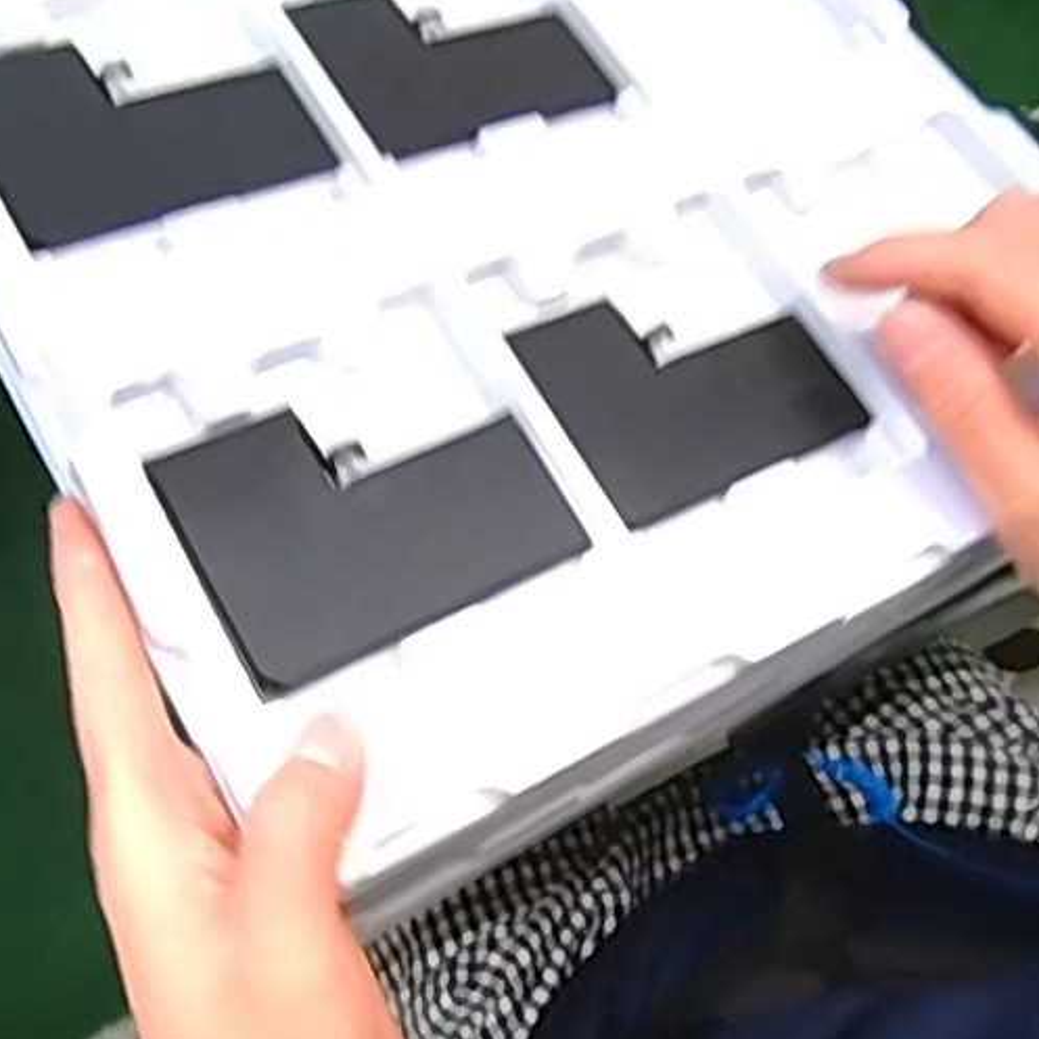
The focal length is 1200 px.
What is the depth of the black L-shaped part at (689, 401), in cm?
32.5
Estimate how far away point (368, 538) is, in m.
0.29
